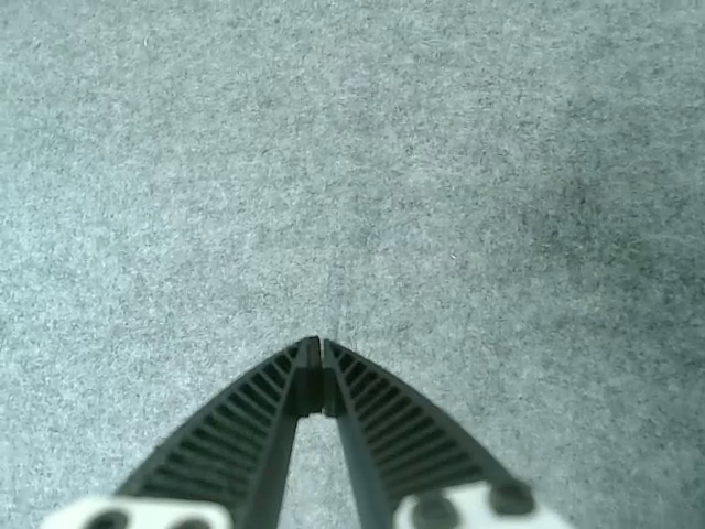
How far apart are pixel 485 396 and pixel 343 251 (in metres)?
0.125

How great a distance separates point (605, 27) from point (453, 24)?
0.094 m

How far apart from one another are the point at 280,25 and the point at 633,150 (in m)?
0.257

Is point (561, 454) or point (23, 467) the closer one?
point (561, 454)

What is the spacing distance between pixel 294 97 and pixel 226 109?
0.179 ft

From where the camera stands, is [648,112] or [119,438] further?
[119,438]

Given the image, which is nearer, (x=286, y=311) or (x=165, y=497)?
(x=165, y=497)

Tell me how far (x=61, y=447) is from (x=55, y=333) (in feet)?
0.276

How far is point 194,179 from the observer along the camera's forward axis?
14.53 inches

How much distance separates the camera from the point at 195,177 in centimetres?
36.9

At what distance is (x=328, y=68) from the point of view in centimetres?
35.4

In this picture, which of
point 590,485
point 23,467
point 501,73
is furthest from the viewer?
point 23,467

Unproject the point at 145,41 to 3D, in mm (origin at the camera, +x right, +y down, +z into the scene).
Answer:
(-164, -181, 402)

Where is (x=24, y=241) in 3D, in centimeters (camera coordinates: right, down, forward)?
(-26.2, -1.9, 40.2)

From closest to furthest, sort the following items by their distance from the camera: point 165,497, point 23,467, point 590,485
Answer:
point 165,497
point 590,485
point 23,467

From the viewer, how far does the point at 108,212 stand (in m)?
0.385

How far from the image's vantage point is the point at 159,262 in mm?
365

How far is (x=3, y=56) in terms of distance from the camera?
0.445 meters

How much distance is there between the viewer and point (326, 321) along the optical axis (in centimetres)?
32.4

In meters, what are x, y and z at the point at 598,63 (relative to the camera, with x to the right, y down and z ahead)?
(0.152, -0.124, 0.305)

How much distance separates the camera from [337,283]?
1.069ft

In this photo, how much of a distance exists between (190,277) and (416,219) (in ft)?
0.546

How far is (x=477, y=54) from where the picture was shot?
32.7 centimetres
